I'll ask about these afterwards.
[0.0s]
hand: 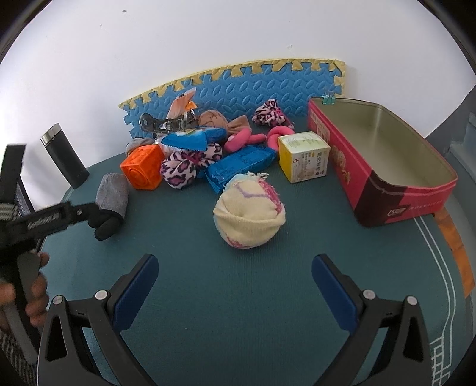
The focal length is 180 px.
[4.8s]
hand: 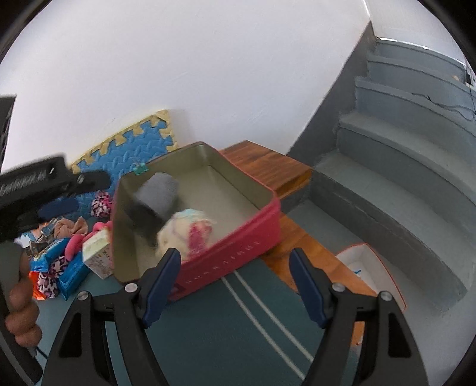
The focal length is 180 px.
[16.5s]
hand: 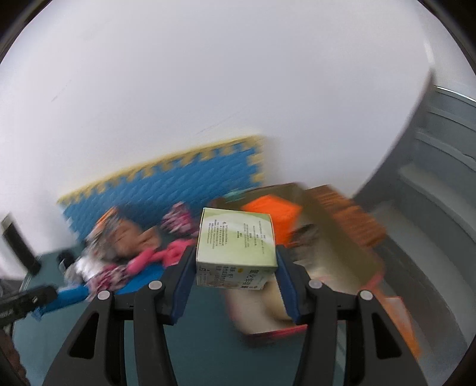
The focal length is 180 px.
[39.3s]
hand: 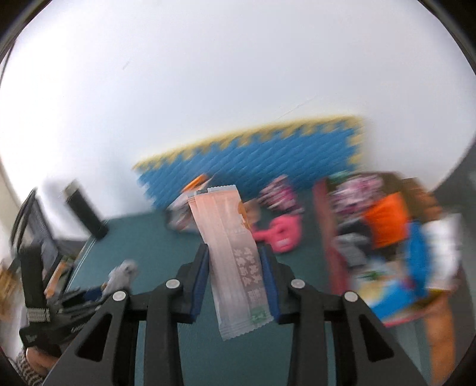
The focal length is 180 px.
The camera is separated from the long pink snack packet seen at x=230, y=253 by 0.109 meters.
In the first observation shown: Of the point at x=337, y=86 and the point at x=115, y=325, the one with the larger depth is the point at x=337, y=86.
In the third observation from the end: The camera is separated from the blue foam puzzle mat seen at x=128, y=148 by 0.364 meters.
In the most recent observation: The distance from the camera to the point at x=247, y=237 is 0.115 meters.
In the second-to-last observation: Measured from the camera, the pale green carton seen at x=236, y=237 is 0.114 meters away.
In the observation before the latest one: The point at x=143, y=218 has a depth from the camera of 0.417 meters.
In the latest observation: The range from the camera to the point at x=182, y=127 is 0.391 meters.
